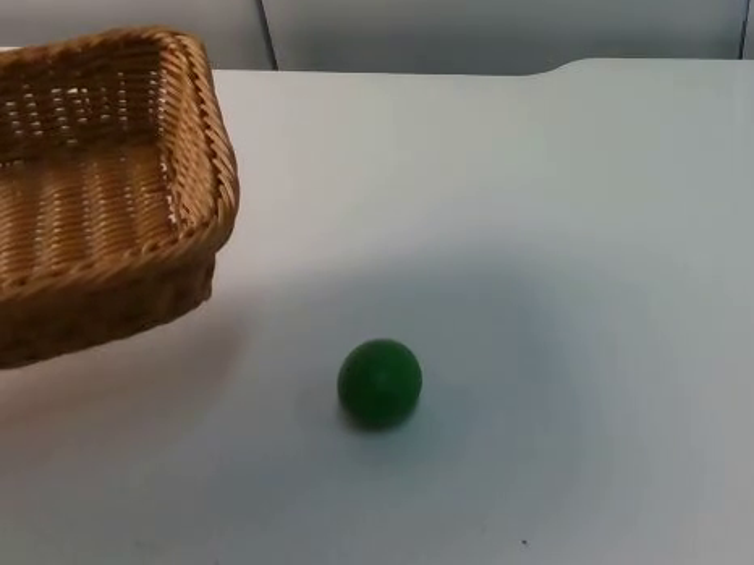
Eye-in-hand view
Prompt: How wide do my fingers need to spread to hold the green ball at (379, 378)? No need to be exact. Answer in a sentence.
Response: To grasp the green ball at (379, 378), the gripper must open about 42 millimeters.

Prompt: Between the basket at (117, 156) and the green ball at (379, 378), how far is it? No need to be exact. Answer in a sentence.
Response: The distance separating the green ball at (379, 378) and the basket at (117, 156) is roughly 221 millimeters.

